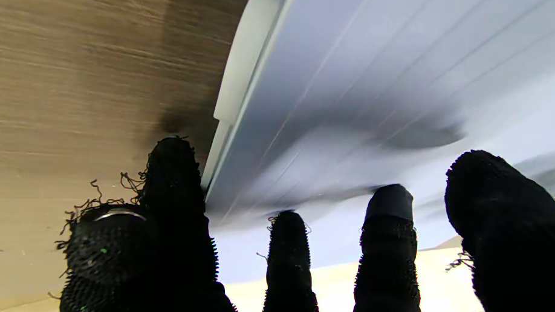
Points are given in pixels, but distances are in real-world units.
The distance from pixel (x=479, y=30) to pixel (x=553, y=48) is 0.03 meters.
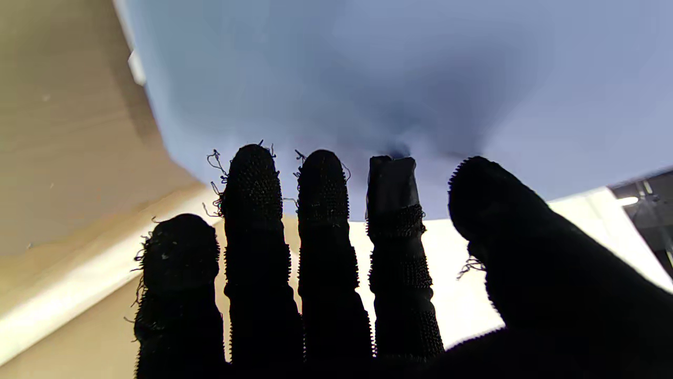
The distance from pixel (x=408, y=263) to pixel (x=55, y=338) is 0.52 meters.
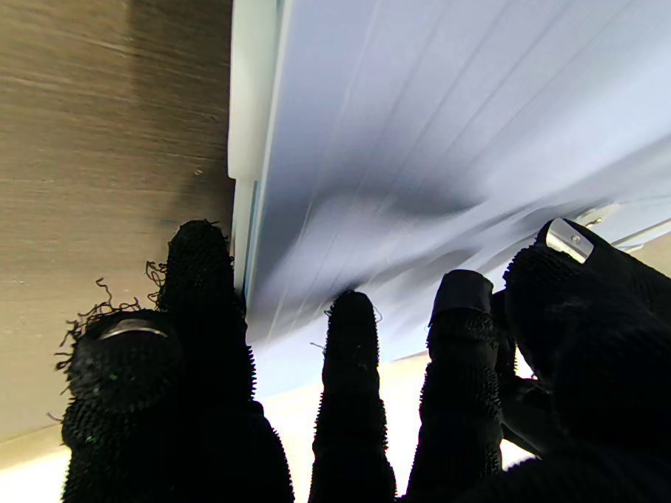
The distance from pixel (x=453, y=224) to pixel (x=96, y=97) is 0.10 meters.
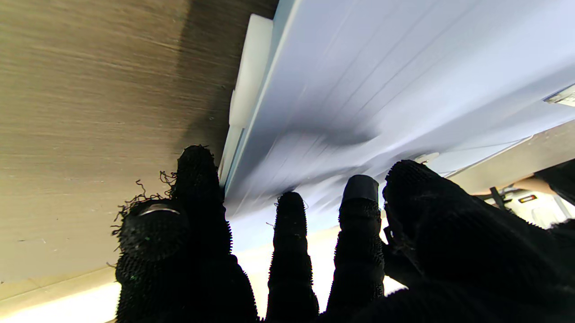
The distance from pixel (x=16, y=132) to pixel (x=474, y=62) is 0.16 meters.
